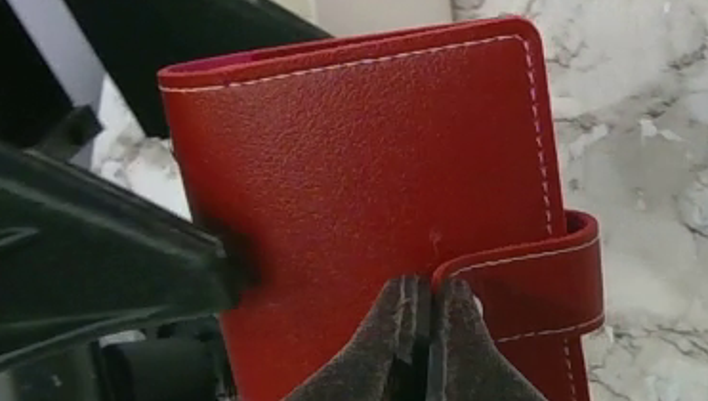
Looking at the spot at pixel [569, 232] and the spot at pixel [621, 316], the one further back is the spot at pixel [621, 316].
The straight-line distance between the spot at pixel [457, 75] and the spot at pixel [621, 316] is 18.5 centimetres.
When the spot at pixel [458, 400] and the spot at pixel [624, 12] are compared by camera distance, the farther is the spot at pixel [624, 12].
Between the spot at pixel [462, 126] and the spot at pixel [550, 21], the one lying at greater depth is the spot at pixel [550, 21].
Measured point to point, the spot at pixel [569, 232] and the spot at pixel [462, 126] are 3.4 centimetres apart.
Straight-line distance, the spot at pixel [458, 400] to the spot at pixel [550, 21]: 26.2 centimetres.
The range from the camera to the spot at pixel [457, 75] is 14.3 centimetres.
